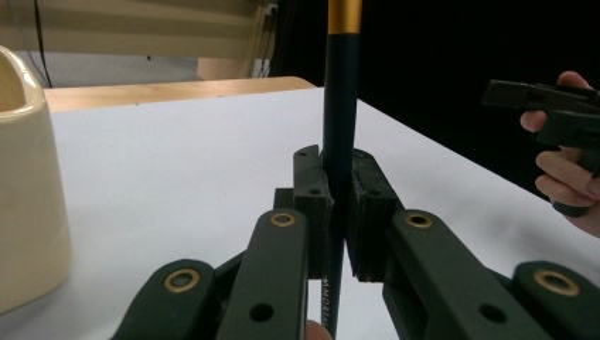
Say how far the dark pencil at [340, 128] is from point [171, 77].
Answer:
91.4 inches
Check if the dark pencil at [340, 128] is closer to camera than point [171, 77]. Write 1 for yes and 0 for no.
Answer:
1
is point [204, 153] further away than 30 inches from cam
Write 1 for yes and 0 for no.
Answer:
0
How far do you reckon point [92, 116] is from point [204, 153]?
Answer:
4.9 inches
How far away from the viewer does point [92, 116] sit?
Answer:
12.6 inches
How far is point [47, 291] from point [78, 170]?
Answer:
4.7 inches
